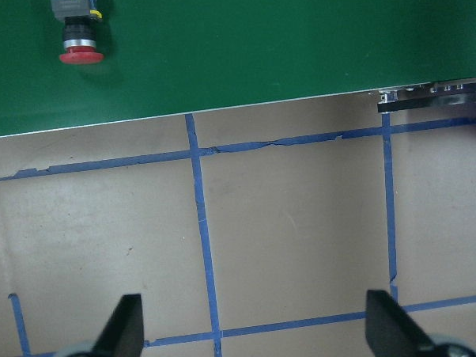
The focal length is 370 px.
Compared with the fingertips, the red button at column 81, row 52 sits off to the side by 14.5 centimetres left.
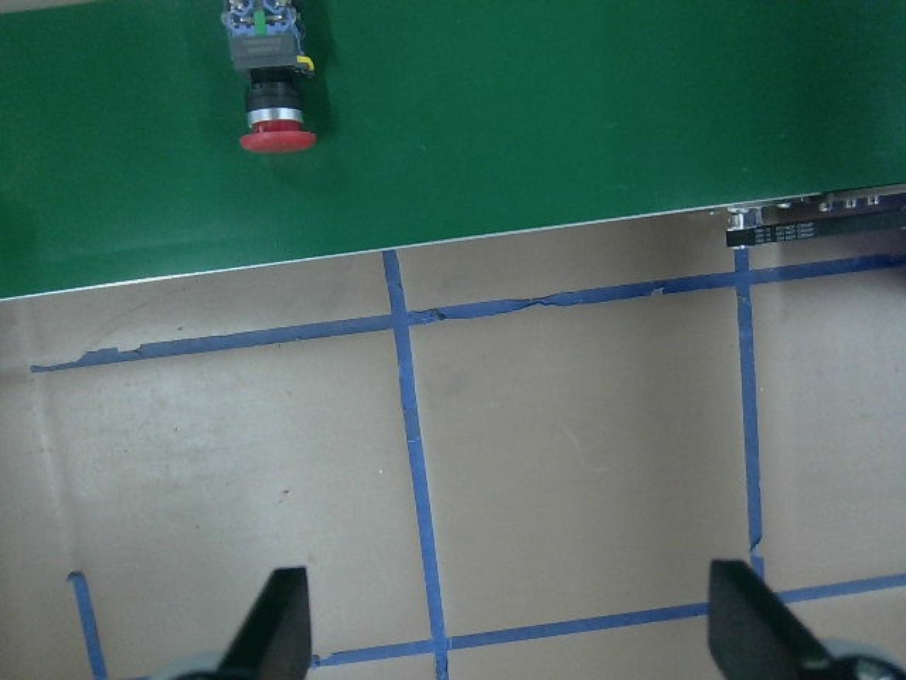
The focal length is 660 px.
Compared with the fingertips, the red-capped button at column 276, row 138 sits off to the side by 10.5 centimetres left.
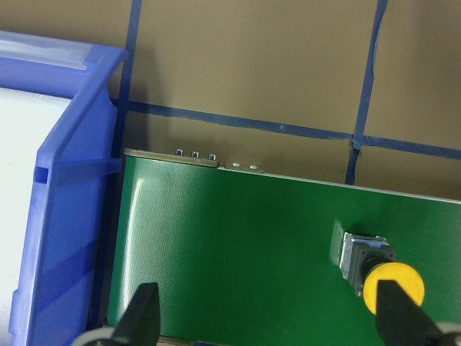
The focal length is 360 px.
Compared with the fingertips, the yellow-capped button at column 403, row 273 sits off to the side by 9.9 centimetres right.
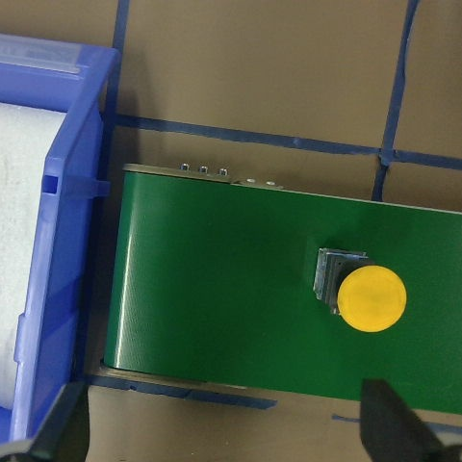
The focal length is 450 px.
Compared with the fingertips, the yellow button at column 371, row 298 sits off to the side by 9.5 centimetres right.
